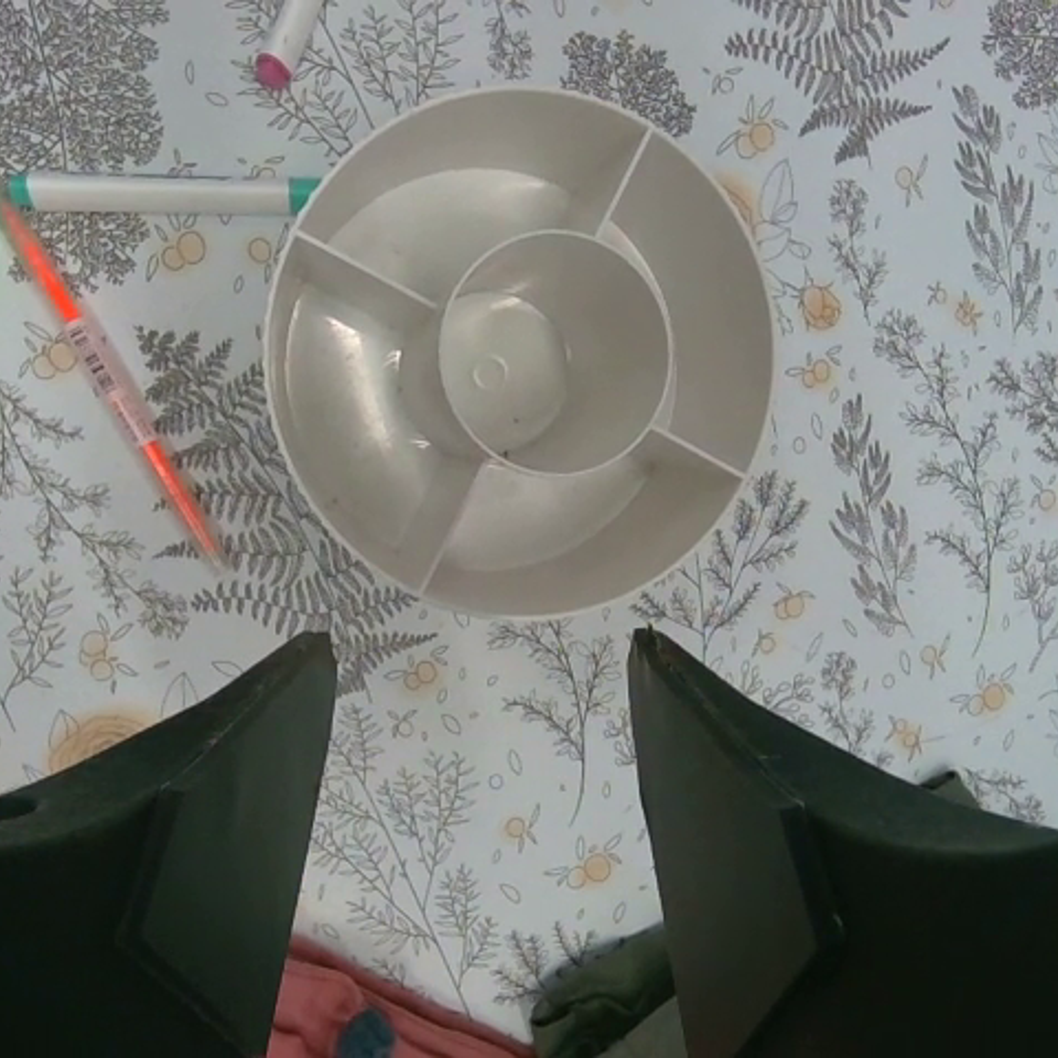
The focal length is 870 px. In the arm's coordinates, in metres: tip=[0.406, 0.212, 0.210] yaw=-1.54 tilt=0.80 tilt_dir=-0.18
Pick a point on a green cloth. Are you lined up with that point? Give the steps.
Green cloth: pixel (616, 990)
Where the gripper would land if it went straight down: (411, 575)
Error right in the image ≈ 0.095 m
Error up in the image ≈ -0.192 m
Image right, in the arm's axes = (cos(yaw), sin(yaw)) = (cos(-1.54), sin(-1.54)) = (0.031, -1.000)
Image up, in the arm's axes = (-sin(yaw), cos(yaw)) = (1.000, 0.031)
Move = error right × image right + error up × image up = 0.095 × (0.031, -1.000) + (-0.192) × (1.000, 0.031) = (-0.189, -0.101) m
Goal = tip + move = (0.406, 0.212) + (-0.189, -0.101) = (0.217, 0.111) m
Length of the move = √((-0.189)² + (-0.101)²) = 0.214 m
Lined up (within 0.02 m)? 0.214 ≥ 0.02, so no
